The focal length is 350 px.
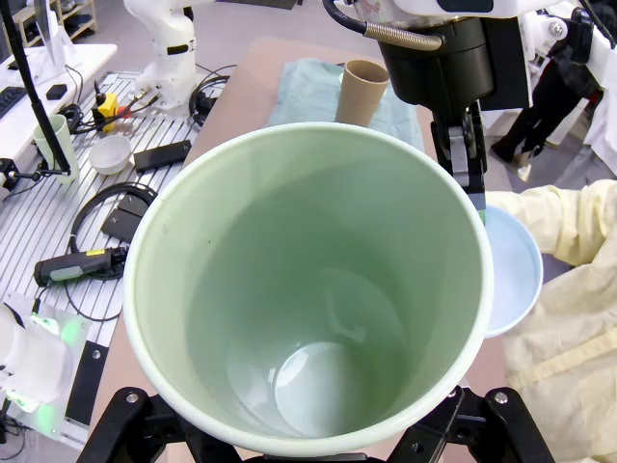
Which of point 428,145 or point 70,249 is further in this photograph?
point 428,145

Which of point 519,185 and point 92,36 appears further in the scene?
point 92,36

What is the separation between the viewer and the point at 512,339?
0.485 m

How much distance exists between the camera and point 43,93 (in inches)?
30.53

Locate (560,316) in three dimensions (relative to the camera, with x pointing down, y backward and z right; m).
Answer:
(0.115, -0.418, 0.367)

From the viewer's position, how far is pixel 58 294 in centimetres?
56.3

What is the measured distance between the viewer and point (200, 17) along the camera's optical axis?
2774 millimetres

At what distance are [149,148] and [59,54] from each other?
0.409 m

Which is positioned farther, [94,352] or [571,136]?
[571,136]

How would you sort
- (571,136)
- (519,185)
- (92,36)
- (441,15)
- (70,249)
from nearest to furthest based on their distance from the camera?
1. (441,15)
2. (70,249)
3. (519,185)
4. (92,36)
5. (571,136)

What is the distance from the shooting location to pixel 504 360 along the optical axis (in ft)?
1.574

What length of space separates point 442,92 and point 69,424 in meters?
0.682

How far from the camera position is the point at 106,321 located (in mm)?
559

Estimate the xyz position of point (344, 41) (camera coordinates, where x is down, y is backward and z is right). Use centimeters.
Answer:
(-180.5, -285.0, 29.3)

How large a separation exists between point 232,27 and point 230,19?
0.217 meters

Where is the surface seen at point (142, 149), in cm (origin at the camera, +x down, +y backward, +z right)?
(-23.0, -80.1, -43.5)

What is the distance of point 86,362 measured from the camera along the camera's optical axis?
19.78 inches

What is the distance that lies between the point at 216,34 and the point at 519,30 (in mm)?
3101

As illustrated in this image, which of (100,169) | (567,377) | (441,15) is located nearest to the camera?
(441,15)

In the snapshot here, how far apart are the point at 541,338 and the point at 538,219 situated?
0.587 ft

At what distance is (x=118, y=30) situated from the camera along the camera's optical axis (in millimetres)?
2512

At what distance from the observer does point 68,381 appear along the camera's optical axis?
1.545 feet

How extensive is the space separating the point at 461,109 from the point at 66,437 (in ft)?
2.283
